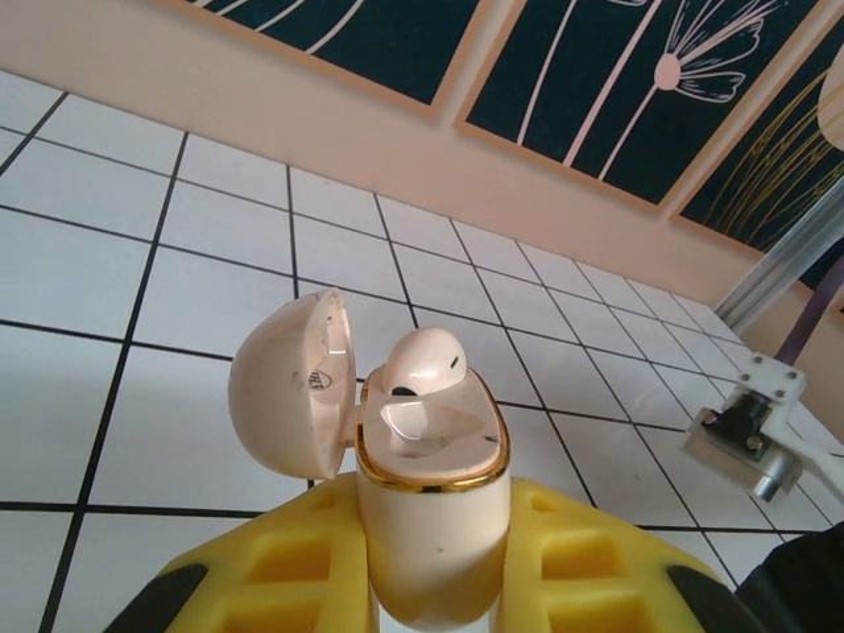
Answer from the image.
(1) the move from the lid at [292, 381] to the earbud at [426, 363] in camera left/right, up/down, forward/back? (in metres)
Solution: 0.017 m right; 0.000 m up; 0.025 m forward.
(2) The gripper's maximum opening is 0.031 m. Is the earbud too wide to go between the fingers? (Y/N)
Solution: N.
